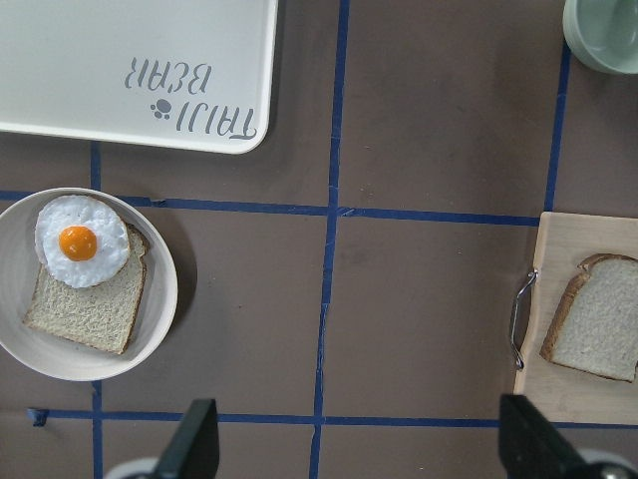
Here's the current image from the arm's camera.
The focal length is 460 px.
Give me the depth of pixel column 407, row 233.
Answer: Maybe 0.496 m.
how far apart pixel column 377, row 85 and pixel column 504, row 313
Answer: Approximately 0.286 m.
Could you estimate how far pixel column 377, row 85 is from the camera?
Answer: About 0.471 m.
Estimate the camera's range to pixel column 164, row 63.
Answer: I'd say 0.456 m.
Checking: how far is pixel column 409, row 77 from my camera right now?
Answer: The depth is 0.472 m.
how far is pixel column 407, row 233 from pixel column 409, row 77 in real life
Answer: It's about 0.161 m.
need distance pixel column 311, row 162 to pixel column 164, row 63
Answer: Approximately 0.174 m.
